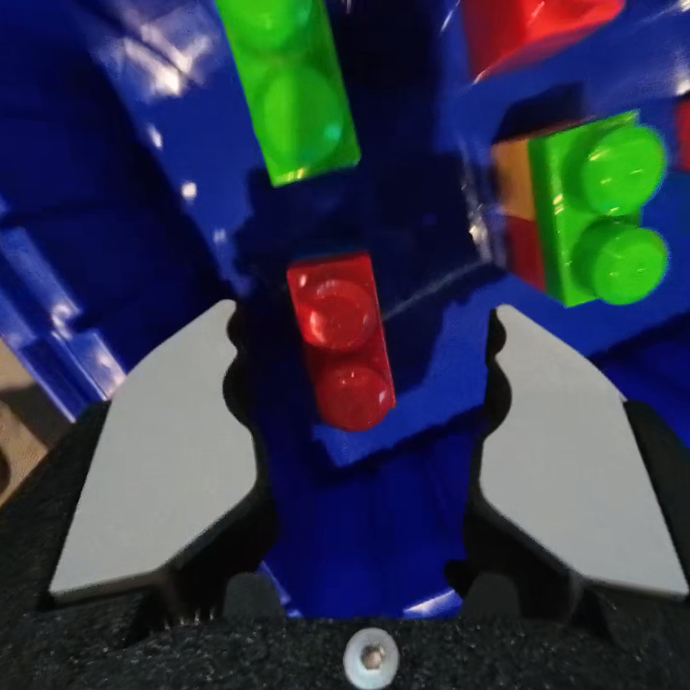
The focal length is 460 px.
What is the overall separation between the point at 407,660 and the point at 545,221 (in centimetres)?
16.6

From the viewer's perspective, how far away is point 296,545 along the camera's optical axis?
0.704 feet

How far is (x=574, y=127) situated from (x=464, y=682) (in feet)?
0.561

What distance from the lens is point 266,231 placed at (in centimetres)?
22.0

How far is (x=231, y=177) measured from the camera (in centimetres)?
21.1

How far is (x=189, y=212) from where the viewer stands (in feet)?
0.709

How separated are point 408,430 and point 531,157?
0.507 feet

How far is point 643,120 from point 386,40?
0.125 meters

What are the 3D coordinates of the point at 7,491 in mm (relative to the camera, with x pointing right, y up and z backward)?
(-792, -348, -1153)

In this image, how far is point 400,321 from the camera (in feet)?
0.781

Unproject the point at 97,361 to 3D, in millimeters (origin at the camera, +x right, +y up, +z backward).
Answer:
(-73, -5, -144)

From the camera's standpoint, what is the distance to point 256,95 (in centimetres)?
13.3

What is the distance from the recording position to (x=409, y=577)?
0.648ft

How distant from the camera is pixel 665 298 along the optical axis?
23.9cm

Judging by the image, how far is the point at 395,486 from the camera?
0.813 ft

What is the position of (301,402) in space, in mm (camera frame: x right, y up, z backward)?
(-22, -31, -250)
